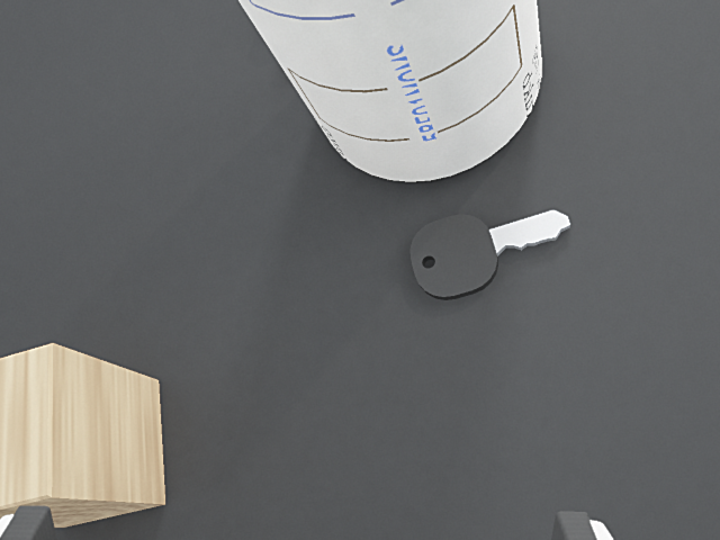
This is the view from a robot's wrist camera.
Question: What direction, left or right, puts the gripper in line with the point at (187, 180)?
Answer: left

Question: Give me the fingertip distance to the key. Measure in millimeters.
Answer: 99

Question: Please say distance from gripper finger tip until the block. Measure in millimeters.
Answer: 74

Question: Move the jaws to point at the point at (505, 236): how far each way, in millimeters? Positive means right and down.
Answer: 53, -26

Question: How far is the point at (187, 180) displaced vertically from the end effector's aim, in the end effector frame, in millimeters? Positive means down.
Answer: -28

Question: Need the left-right offset of the point at (250, 465) wrt the fingertips. Measure in millimeters. Use signs: + is right.
Answer: -22

